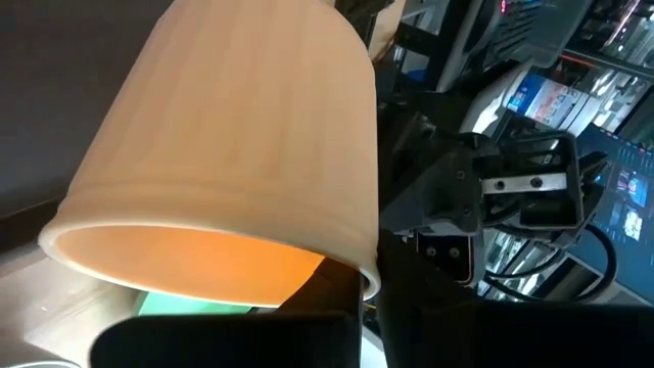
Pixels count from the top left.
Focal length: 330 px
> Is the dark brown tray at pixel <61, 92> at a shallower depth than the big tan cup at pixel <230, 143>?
No
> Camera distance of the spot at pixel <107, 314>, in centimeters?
35.1 centimeters
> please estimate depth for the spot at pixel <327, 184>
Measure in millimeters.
84 millimeters
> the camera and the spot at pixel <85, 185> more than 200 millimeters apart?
No
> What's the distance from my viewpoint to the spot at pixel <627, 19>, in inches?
83.9 inches
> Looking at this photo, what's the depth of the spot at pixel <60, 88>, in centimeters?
21.3 centimeters
